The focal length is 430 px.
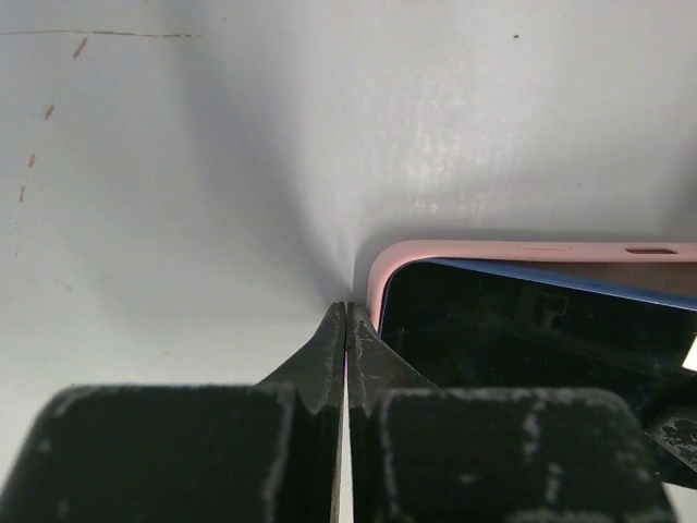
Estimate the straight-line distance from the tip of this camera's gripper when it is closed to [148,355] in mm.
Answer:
72

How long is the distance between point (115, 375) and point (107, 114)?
0.301 feet

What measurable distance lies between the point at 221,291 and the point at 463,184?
8.7 centimetres

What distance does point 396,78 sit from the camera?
12.2 centimetres

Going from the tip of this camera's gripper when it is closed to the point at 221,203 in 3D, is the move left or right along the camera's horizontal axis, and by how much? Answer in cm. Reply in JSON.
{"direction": "left", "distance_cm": 3.7}

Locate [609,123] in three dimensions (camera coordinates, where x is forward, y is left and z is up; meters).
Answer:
(0.133, -0.082, 0.044)

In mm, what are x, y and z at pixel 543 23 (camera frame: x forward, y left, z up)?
(119, -55, 68)

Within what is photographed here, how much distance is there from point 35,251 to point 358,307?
0.103 metres

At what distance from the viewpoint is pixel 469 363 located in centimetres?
14.5

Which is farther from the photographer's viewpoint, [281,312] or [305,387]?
[281,312]

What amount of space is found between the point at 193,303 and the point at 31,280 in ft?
0.166

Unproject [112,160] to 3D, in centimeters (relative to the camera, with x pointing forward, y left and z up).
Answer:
(12.3, 6.9, 3.0)

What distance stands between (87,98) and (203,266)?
2.24 inches

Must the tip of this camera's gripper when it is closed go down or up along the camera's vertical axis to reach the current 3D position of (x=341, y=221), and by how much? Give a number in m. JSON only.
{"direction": "up", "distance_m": 0.031}

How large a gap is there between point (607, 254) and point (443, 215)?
0.198 feet

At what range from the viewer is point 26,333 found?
14.5cm

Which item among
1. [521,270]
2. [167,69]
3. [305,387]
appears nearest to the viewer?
[305,387]

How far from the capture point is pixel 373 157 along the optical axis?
0.130 metres

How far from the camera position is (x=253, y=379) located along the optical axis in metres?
0.161

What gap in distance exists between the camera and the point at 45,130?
0.118 meters

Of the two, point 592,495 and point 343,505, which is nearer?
point 592,495

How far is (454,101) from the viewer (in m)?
0.126

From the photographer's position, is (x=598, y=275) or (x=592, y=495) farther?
(x=598, y=275)

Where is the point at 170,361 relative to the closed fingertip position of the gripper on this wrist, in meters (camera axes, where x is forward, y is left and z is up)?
(0.005, 0.063, -0.018)

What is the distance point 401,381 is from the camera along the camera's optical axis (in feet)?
0.274

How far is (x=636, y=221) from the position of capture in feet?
0.486

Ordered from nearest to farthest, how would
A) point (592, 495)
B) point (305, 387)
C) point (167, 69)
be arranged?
point (592, 495)
point (305, 387)
point (167, 69)
